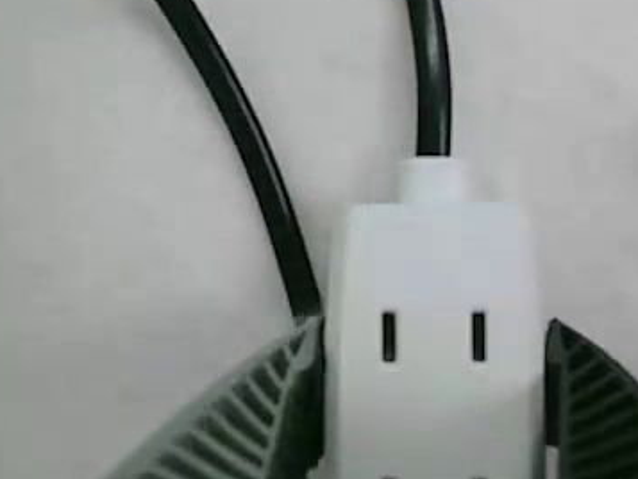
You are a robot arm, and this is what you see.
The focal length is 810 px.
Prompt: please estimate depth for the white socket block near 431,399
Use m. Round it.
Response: Maybe 0.11 m.

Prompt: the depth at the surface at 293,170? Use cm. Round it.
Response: Close to 13 cm.

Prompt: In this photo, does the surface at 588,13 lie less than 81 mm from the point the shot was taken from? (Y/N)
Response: N

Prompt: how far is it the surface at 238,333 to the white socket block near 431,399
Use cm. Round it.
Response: Approximately 4 cm.

